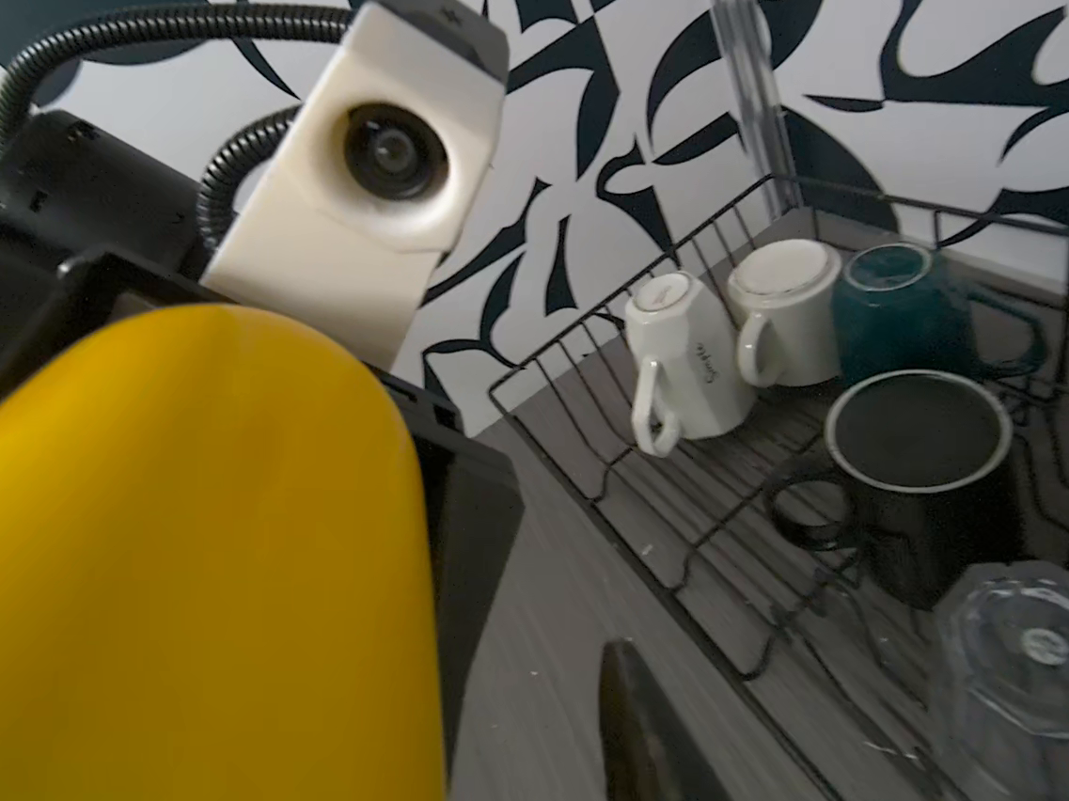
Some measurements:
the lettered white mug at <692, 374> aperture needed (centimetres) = 8
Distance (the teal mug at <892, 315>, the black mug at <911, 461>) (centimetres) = 10
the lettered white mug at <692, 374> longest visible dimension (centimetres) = 13
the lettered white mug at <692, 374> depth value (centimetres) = 47
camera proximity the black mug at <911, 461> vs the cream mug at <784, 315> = black mug
